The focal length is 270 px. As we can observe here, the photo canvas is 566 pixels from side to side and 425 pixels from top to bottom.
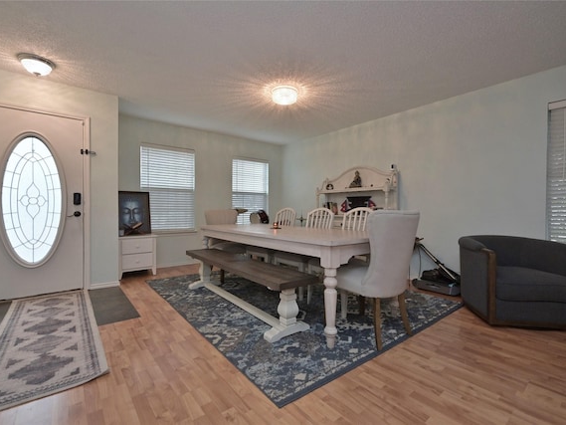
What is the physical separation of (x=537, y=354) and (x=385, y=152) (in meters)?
3.21

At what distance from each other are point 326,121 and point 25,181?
4.27 metres

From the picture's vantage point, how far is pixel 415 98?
12.2 feet

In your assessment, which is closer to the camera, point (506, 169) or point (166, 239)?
point (506, 169)

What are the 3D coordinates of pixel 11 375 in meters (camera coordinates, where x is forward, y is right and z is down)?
(1.71, -1.72, 1.04)

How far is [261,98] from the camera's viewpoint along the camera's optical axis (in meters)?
3.69

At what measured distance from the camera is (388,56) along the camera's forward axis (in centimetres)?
267

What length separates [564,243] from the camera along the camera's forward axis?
2.85 m

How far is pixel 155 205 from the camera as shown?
4.85 meters

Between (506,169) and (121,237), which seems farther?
(121,237)

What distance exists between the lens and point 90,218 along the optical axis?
11.6 feet

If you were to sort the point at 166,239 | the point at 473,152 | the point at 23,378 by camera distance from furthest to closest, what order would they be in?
the point at 166,239 > the point at 473,152 > the point at 23,378

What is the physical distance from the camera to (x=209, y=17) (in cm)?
214

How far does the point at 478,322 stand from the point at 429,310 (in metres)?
0.43

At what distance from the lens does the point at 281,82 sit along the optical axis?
3.21m

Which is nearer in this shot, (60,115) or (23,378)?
(23,378)

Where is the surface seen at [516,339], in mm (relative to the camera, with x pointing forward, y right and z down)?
(2233, 1917, 1045)

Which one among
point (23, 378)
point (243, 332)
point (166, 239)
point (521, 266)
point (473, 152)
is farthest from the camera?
point (166, 239)

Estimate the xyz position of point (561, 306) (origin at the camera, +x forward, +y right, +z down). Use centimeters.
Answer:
(235, 240, 81)

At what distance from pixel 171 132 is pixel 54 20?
284 centimetres

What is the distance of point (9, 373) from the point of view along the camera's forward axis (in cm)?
173

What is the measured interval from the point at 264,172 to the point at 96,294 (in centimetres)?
405

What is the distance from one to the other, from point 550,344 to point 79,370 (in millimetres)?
3466
